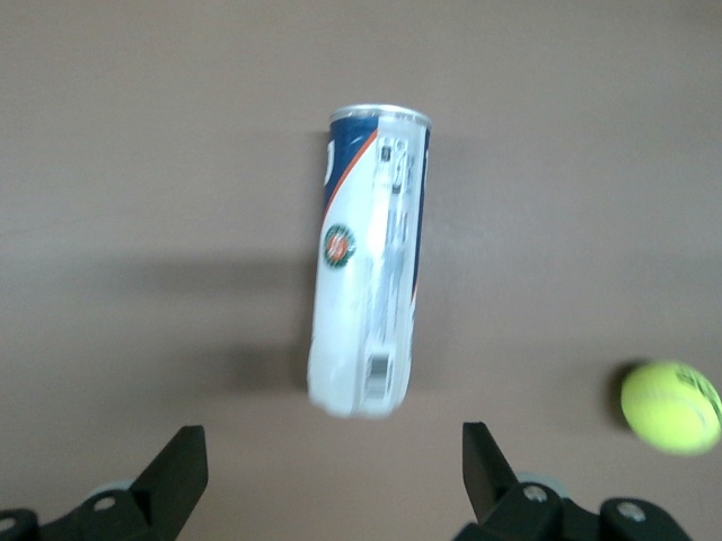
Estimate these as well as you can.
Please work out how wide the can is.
70 millimeters.
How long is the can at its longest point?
207 millimeters.
